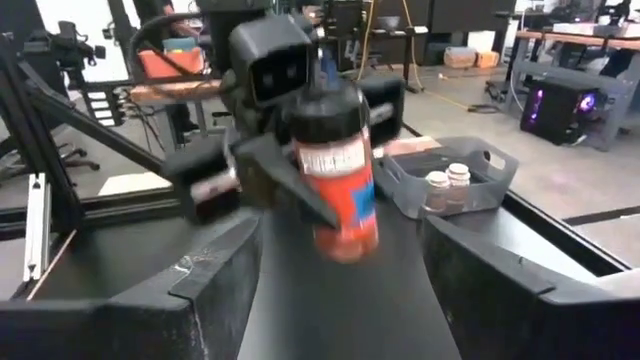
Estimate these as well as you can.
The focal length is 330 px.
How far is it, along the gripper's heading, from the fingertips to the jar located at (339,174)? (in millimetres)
75 mm
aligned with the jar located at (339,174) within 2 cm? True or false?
true
